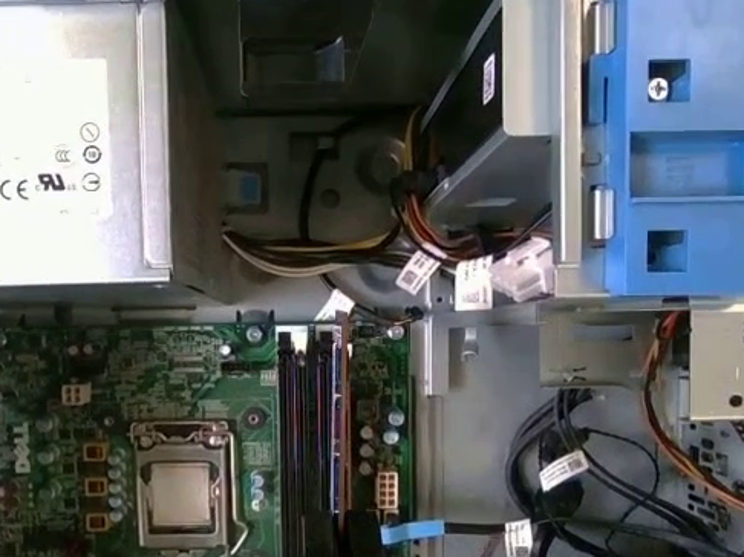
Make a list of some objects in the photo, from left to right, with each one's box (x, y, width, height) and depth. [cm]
black memory slot: [305, 335, 18, 176], 30.8 cm
black memory slot: [308, 332, 24, 179], 30.3 cm
white cable connector: [490, 236, 64, 67], 19.1 cm

